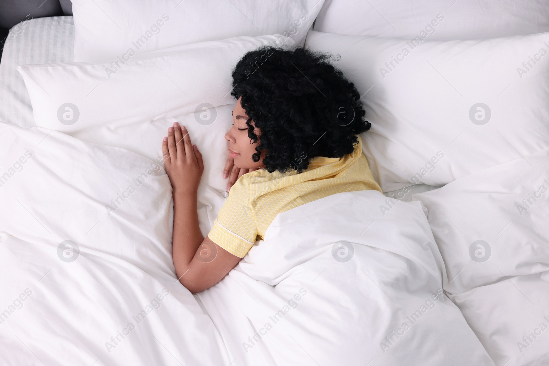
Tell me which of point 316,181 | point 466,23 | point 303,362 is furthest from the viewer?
point 466,23

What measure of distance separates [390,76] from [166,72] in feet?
2.26

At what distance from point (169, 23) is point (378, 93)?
0.70 metres

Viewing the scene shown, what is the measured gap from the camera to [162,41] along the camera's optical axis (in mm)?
1144

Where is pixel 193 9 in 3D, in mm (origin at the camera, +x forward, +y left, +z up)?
(1144, 258, 555)

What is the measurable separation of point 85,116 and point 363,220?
2.66 ft

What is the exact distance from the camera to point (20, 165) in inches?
36.9

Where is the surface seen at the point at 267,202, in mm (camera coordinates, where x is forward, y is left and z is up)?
(966, 20, -53)

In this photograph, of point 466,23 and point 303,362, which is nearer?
point 303,362

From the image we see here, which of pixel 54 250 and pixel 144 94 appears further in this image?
pixel 144 94

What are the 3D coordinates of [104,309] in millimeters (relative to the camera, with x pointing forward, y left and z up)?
(809, 383, -287)

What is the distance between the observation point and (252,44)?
114cm

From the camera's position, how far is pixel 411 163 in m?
1.15

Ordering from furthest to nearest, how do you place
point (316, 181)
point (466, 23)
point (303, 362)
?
point (466, 23) > point (316, 181) > point (303, 362)

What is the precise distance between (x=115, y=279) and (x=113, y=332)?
128mm

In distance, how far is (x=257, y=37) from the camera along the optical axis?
1168mm

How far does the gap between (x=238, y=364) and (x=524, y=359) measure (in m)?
0.65

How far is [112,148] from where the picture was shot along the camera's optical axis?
100 cm

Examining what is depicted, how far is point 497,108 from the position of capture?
3.38 feet

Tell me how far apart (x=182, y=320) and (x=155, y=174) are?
1.38 feet

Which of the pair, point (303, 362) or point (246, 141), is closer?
point (303, 362)

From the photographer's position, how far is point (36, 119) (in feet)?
3.30

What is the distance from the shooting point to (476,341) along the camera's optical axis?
0.82m
